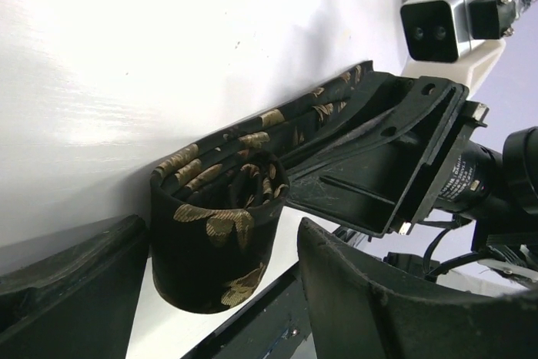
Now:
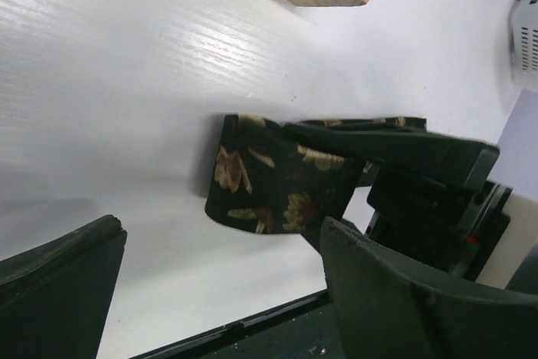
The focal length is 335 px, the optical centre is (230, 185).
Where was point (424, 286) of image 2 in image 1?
on the gripper
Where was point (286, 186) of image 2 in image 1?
moved
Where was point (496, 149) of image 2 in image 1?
moved
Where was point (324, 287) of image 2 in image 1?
[288, 266]
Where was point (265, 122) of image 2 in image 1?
moved
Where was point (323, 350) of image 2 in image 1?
[294, 332]
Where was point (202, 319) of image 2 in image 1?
[170, 346]
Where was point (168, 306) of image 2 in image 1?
hidden
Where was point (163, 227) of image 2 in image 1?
hidden
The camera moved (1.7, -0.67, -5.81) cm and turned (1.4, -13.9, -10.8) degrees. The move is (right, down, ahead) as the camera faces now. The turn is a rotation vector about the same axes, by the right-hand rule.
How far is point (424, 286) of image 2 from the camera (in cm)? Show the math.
Same point in image 1: it moves with the camera, so can't triangulate
Depth by eye ≈ 7.2 cm
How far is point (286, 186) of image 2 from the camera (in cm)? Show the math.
Same point in image 1: it moved, so can't triangulate
Depth by eye ≈ 18.0 cm
